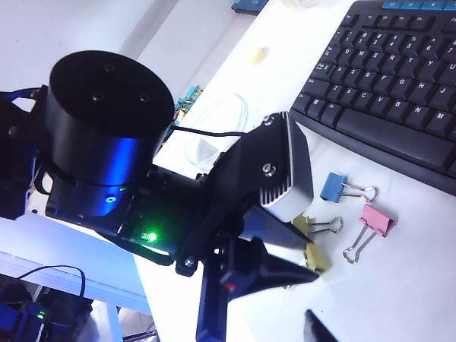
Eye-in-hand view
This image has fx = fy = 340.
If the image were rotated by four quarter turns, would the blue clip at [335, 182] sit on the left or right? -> right
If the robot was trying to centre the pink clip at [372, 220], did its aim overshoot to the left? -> yes
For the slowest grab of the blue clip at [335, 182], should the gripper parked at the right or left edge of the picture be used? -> left
